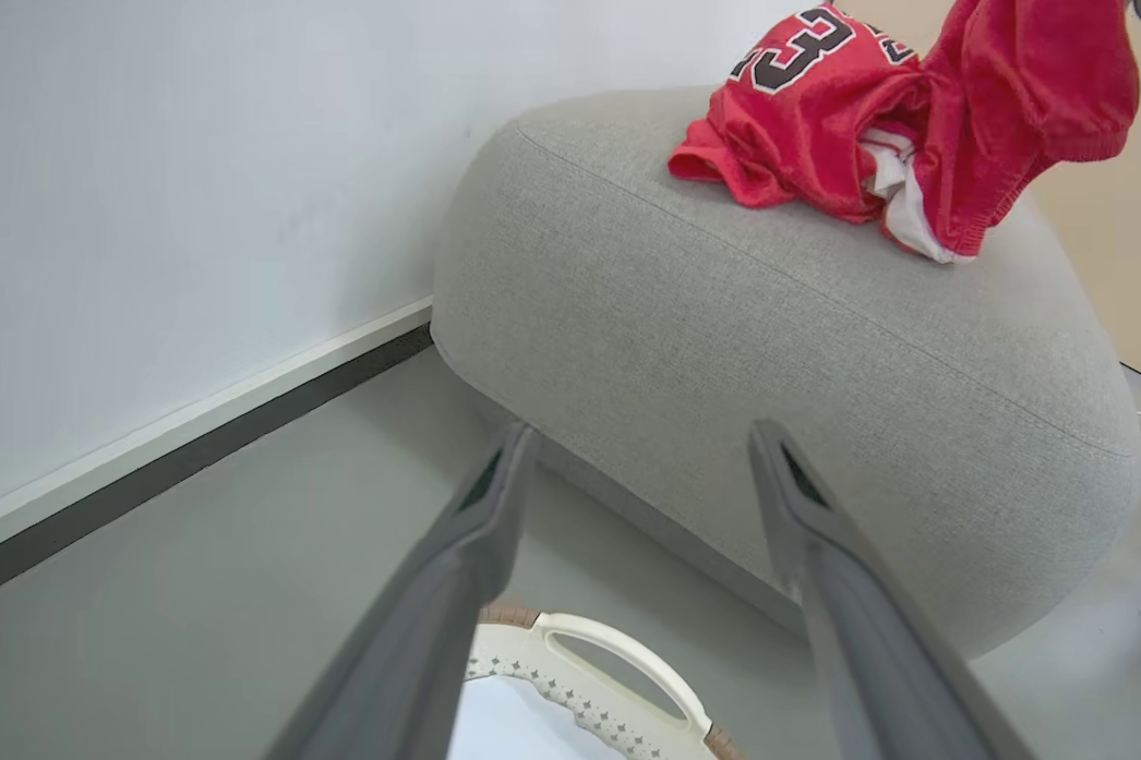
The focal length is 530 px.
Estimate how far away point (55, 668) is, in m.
0.326
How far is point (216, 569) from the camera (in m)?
0.407
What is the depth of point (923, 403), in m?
0.331
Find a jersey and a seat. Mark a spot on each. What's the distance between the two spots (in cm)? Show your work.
Jersey: at (790, 101), depth ≈ 34.9 cm
Seat: at (803, 339), depth ≈ 34.6 cm
Gap across the image ≈ 15.9 cm
Depth gap = 34.9 - 34.6 = 0.3 cm
Straight-line distance = √(gap across the image² + depth gap²) = √(15.9² + 0.3²) = 15.9 cm
